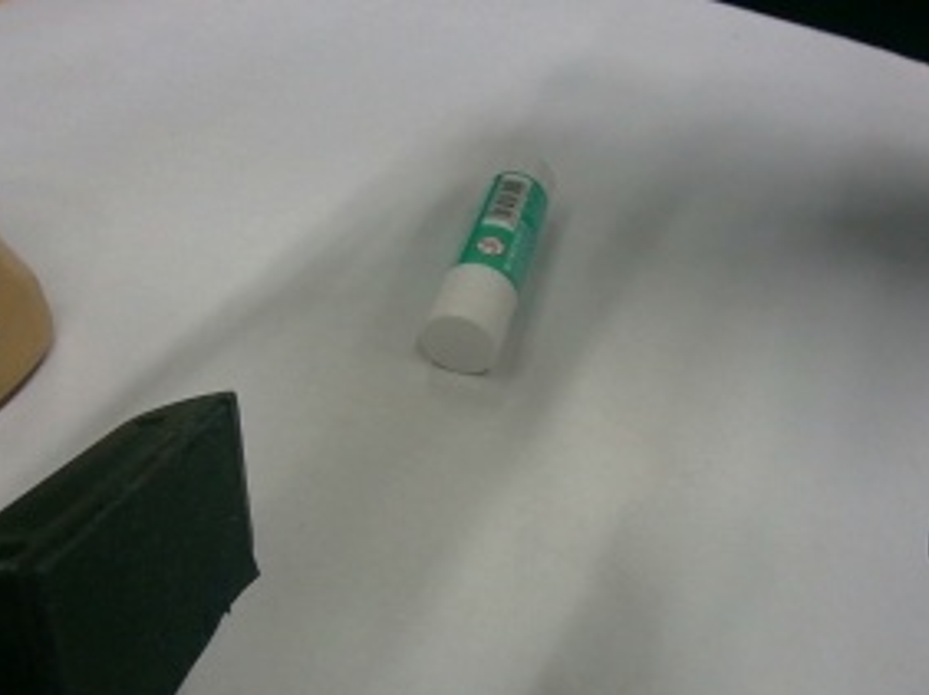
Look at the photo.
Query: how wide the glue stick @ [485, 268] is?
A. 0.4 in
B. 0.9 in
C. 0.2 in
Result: B
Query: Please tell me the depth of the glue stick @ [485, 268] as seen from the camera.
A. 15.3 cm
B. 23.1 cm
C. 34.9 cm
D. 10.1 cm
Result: B
